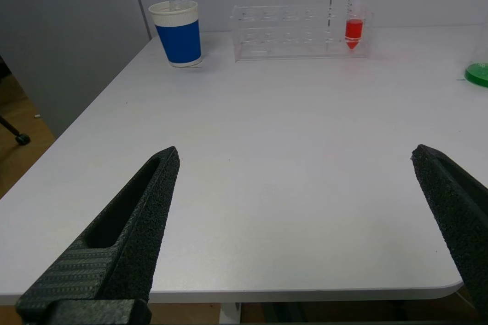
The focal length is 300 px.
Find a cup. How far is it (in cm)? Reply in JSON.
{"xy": [177, 22], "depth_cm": 47.9}
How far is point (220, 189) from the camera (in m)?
0.299
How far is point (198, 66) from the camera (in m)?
0.534
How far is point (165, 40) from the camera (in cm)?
50.3
